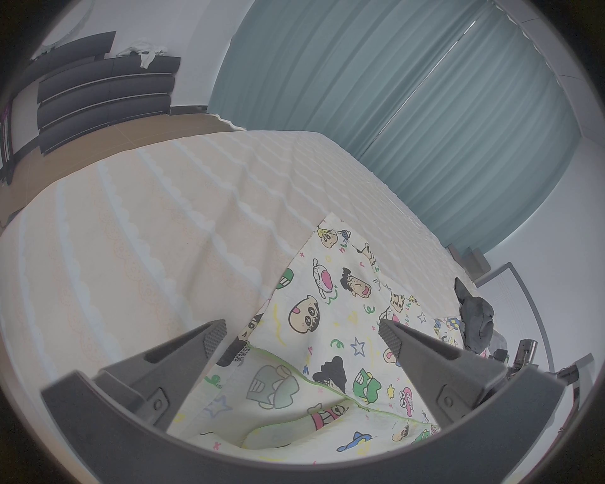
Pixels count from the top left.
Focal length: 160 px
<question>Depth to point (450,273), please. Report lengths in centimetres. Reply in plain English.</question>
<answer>The picture puts point (450,273) at a depth of 70.9 cm.</answer>
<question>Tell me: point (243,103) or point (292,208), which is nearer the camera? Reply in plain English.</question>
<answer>Between point (243,103) and point (292,208), the one that comes first in depth is point (292,208).</answer>
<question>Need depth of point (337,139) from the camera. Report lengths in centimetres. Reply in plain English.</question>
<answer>From the viewpoint of this photo, point (337,139) is 120.4 cm away.</answer>
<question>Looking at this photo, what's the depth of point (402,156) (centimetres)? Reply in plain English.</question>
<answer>Measured from the camera, point (402,156) is 108.0 cm away.</answer>
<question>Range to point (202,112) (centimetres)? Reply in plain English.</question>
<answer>The camera is separated from point (202,112) by 140.0 cm.</answer>
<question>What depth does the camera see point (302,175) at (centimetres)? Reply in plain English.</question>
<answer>Looking through the camera, point (302,175) is about 41.6 cm away.</answer>
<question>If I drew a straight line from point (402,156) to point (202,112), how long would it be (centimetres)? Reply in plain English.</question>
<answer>The distance separating point (402,156) and point (202,112) is roughly 214.8 cm.</answer>
